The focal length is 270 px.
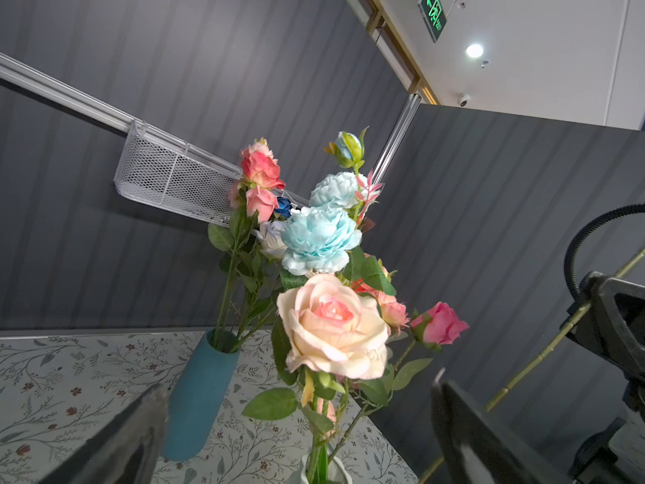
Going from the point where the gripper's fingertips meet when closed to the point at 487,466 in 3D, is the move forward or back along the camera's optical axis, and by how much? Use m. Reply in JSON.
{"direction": "back", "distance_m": 0.021}

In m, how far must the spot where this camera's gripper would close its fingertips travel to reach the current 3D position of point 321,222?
0.158

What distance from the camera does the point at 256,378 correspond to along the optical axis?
0.746 metres

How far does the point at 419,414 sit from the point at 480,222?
1.812 ft

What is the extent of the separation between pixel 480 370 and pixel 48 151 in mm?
1068

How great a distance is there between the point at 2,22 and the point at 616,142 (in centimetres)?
118.0

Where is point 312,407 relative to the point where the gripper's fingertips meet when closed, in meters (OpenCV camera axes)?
(-0.002, 0.098, 0.167)

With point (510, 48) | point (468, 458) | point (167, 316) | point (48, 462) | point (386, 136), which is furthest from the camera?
point (510, 48)

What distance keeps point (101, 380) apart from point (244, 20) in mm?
756

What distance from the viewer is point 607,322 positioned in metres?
0.231

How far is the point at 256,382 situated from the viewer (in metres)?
0.730

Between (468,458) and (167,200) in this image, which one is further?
(167,200)

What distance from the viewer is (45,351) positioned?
1.641ft

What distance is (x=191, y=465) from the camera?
0.472 meters

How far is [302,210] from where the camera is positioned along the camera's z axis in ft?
0.874

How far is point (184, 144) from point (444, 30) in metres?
2.592

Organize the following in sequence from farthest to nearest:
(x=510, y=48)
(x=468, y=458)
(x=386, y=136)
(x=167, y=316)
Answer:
(x=510, y=48)
(x=386, y=136)
(x=167, y=316)
(x=468, y=458)

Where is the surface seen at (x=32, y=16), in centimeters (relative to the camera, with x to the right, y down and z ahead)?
(-44.4, -32.3, 37.9)

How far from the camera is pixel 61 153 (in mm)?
460

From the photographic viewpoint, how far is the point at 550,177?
0.734m

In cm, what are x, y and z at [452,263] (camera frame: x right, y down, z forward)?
(38.3, 6.0, 84.1)

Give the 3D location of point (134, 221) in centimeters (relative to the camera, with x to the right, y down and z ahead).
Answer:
(-43.4, -4.4, 58.8)

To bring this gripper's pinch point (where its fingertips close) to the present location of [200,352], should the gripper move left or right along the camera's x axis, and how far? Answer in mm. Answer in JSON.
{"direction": "left", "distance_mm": 199}

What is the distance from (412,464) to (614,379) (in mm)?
523

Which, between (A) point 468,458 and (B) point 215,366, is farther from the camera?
(B) point 215,366

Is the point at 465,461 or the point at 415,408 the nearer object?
the point at 465,461

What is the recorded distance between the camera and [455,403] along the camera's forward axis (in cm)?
8.5
